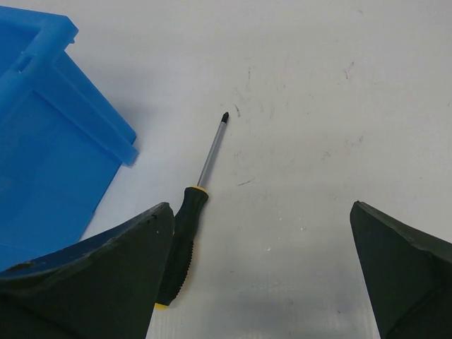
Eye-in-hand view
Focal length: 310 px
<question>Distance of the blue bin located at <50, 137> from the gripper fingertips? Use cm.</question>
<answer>14</answer>
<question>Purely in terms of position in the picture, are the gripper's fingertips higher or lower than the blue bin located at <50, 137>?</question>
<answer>lower</answer>
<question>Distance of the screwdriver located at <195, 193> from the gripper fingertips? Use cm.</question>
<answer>9</answer>
